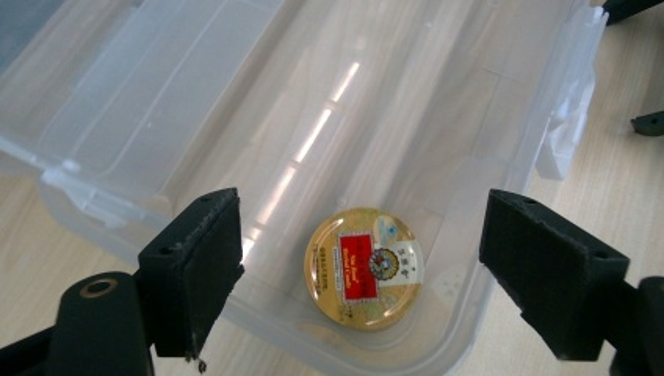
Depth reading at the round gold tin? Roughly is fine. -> 8 inches
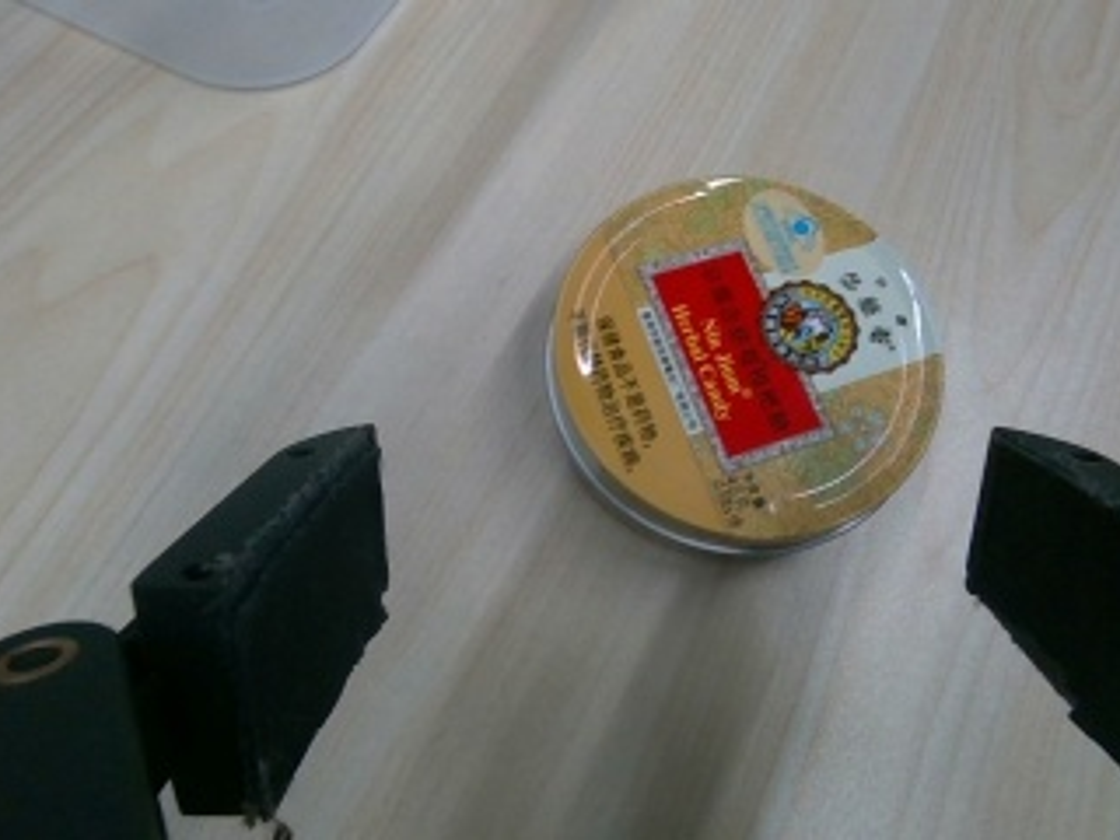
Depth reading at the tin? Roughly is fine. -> 5 inches
